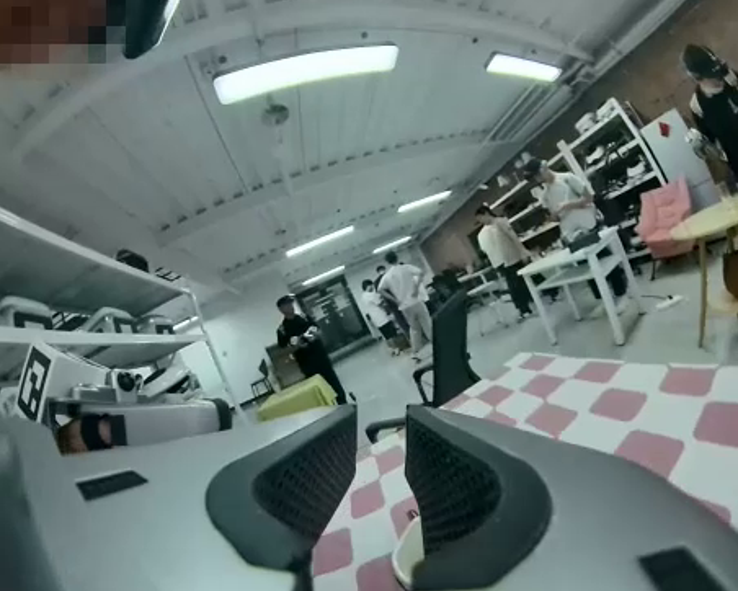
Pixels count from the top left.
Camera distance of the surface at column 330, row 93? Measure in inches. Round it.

Approx. 71 in.

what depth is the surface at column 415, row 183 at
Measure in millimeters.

Approx. 4294 mm.

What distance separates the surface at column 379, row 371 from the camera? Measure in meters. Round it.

Approx. 4.17 m.

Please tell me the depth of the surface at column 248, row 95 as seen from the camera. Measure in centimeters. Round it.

Approx. 116 cm.

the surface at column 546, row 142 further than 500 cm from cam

No.

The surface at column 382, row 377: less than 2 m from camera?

No.

